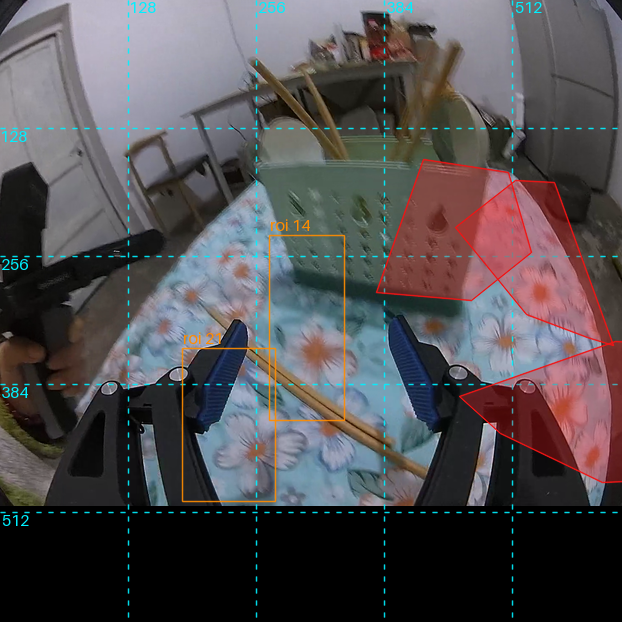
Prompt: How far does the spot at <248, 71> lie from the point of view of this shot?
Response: About 214.4 centimeters

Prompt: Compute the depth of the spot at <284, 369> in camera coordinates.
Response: About 20.6 centimeters

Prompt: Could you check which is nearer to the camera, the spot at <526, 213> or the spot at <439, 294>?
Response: The spot at <439, 294>

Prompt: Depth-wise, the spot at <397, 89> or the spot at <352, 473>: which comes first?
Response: The spot at <352, 473>

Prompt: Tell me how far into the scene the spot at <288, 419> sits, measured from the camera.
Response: About 17.1 centimeters

